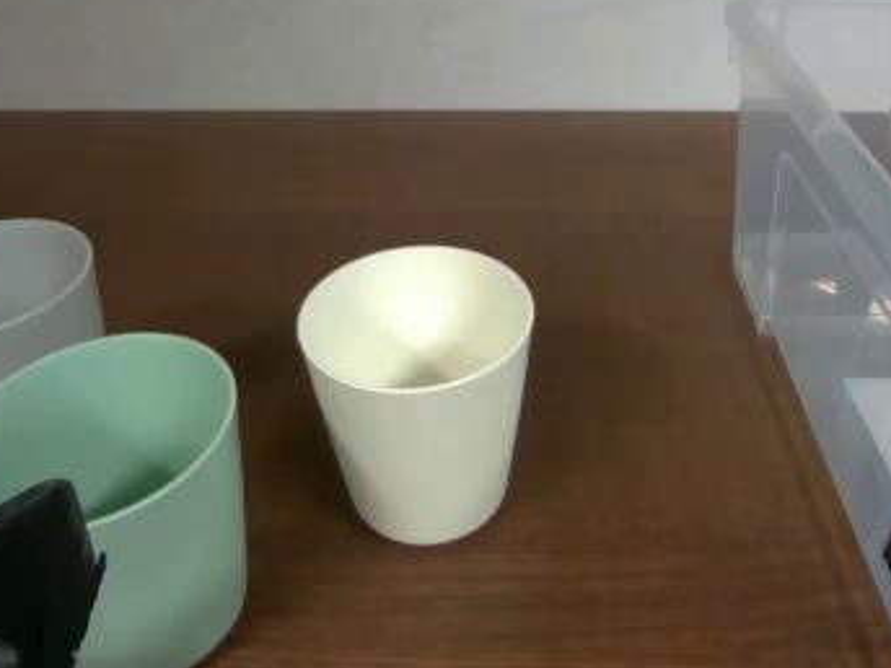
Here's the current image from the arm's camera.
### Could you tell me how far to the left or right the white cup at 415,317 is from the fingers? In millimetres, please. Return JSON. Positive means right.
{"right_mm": -32}

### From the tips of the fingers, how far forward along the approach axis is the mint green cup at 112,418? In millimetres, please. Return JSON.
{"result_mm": 144}

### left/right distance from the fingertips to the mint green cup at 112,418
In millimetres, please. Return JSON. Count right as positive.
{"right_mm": -125}

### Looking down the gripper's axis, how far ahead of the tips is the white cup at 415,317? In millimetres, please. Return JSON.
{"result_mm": 197}

